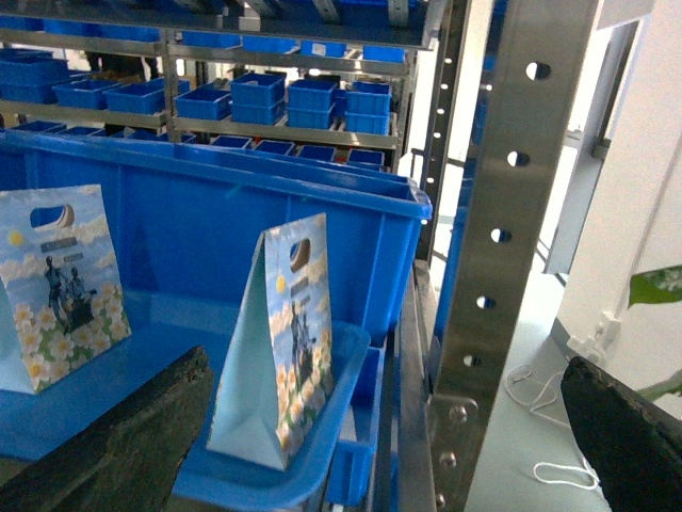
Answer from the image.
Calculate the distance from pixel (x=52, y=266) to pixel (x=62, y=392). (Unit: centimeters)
10.5 centimetres
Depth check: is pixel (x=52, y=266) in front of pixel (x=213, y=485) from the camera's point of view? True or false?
false
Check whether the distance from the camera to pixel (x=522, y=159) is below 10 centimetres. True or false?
false
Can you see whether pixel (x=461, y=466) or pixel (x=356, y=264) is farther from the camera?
pixel (x=356, y=264)
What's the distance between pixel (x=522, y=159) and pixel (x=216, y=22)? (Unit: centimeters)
91.7 centimetres
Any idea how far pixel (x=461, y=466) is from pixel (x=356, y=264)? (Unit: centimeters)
21.0 centimetres
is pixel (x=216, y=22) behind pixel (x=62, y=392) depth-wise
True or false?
true
